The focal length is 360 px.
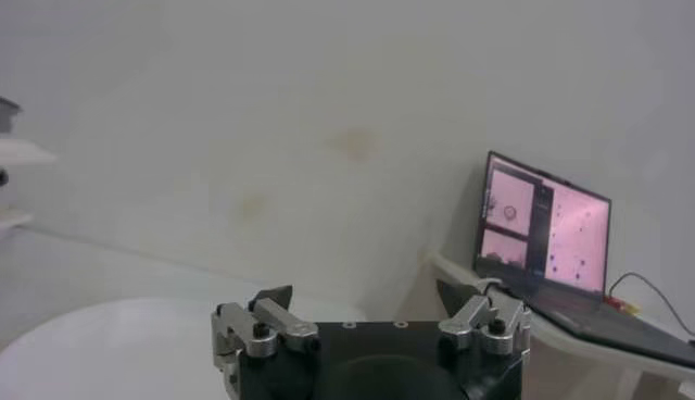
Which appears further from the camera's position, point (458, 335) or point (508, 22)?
point (508, 22)

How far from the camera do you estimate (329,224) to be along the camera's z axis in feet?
2.423

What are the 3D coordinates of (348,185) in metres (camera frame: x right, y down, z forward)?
(-0.005, -0.044, 0.738)

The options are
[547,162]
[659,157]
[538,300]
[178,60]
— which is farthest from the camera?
[659,157]

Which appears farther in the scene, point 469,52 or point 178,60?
point 469,52

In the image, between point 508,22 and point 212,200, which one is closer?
point 212,200

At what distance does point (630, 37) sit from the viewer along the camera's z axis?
0.860 meters

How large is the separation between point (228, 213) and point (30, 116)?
1.150ft

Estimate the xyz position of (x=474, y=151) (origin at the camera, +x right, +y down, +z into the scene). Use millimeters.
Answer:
(277, -123, 799)

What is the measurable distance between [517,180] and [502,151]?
3.11 inches

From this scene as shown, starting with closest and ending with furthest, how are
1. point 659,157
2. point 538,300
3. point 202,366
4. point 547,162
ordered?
point 202,366 → point 538,300 → point 547,162 → point 659,157

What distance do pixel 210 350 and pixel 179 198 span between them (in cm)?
32.7

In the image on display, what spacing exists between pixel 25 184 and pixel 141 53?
29.3cm

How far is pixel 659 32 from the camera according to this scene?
0.879 m

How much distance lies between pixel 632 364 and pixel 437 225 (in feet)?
1.337

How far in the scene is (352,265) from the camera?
76.2 cm

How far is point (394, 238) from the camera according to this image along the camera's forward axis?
77.9 cm

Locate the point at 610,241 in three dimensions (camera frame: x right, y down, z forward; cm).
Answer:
(67.7, 9.1, 92.0)

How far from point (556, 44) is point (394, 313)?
28.26 inches

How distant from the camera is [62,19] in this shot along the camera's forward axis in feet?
1.892

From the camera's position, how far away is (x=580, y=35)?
826 millimetres

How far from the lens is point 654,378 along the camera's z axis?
0.778m

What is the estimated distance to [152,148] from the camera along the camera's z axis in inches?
25.11
